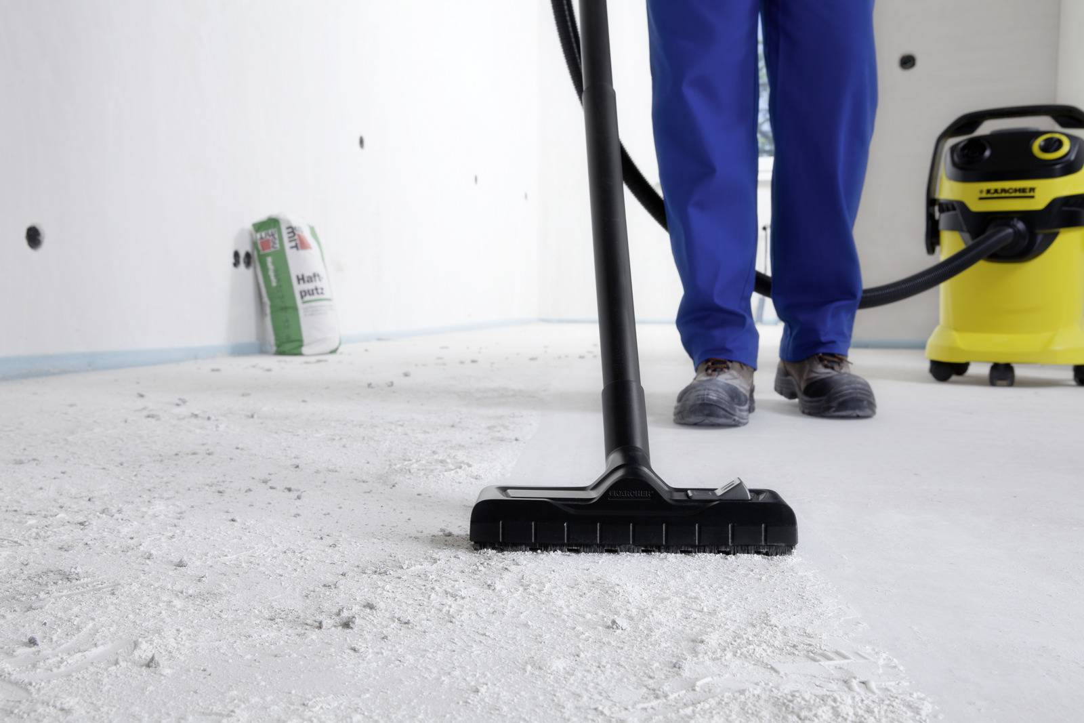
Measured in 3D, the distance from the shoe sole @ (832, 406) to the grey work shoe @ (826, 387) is 0.04 m.
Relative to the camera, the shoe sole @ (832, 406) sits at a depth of 2.22 m.
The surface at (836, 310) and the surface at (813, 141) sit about 0.32 m from each other.
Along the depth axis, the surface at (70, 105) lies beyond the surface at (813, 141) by 0.83 m.
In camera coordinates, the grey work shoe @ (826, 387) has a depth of 2.24 m.
